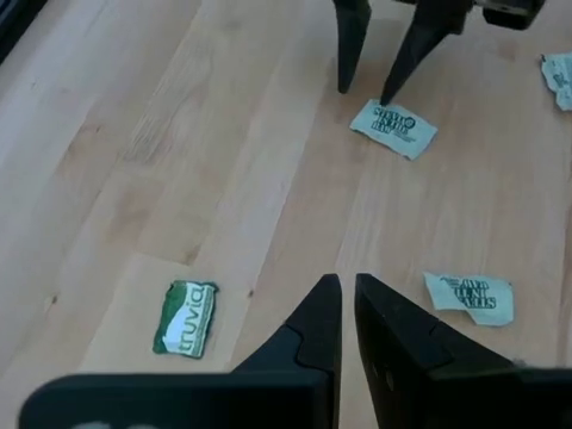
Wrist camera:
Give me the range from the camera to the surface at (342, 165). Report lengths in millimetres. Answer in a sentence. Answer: Along the camera's viewing axis, the surface at (342, 165) is 277 mm out.
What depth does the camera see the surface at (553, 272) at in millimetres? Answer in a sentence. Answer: Relative to the camera, the surface at (553, 272) sits at a depth of 228 mm.
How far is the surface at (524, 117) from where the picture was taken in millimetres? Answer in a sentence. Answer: Relative to the camera, the surface at (524, 117) sits at a depth of 272 mm.
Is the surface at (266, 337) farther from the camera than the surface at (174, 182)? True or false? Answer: False.
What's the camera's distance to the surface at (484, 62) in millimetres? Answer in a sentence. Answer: The surface at (484, 62) sits 296 mm from the camera.
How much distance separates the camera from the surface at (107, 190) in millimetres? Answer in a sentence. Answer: The surface at (107, 190) sits 295 mm from the camera.
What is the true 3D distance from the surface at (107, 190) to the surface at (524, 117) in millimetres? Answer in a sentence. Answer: The distance separating the surface at (107, 190) and the surface at (524, 117) is roughly 313 mm.
